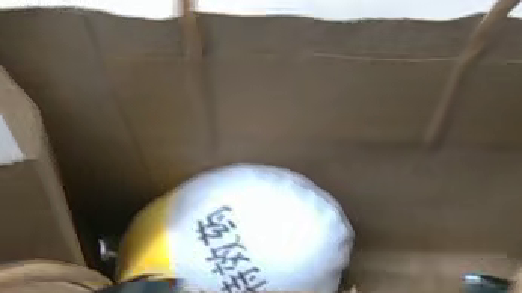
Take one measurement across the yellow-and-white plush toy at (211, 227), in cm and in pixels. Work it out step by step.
Physical span ≈ 8.4 cm
Edge pixels: (132, 223), (354, 236)
Span in pixels = √((354 - 132)² + (236 - 223)²) = 222 px
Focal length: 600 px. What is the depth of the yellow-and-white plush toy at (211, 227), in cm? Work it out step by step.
Distance = focal length · physical span / span in pixels = 600 · 8.4 / 222 = 22.7 cm
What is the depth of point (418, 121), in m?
0.208
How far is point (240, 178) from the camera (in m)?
0.219
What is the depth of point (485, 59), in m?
0.182
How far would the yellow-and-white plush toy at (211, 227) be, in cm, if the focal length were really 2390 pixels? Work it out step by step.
Distance = focal length · physical span / span in pixels = 2390 · 8.4 / 222 = 90.4 cm
